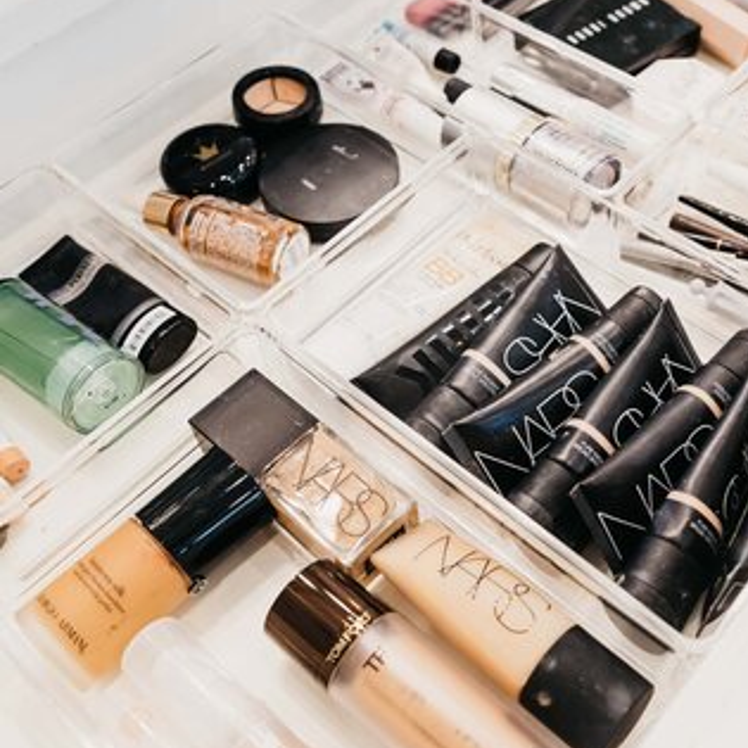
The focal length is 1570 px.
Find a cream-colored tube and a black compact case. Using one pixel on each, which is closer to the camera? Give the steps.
Cream-colored tube: at (518, 639), depth ≈ 57.4 cm
Black compact case: at (616, 22), depth ≈ 83.7 cm
Comparison: 57.4 < 83.7
Closer to the camera: cream-colored tube
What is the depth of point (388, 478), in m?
0.629
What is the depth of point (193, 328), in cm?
69.0
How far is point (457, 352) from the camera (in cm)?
68.6
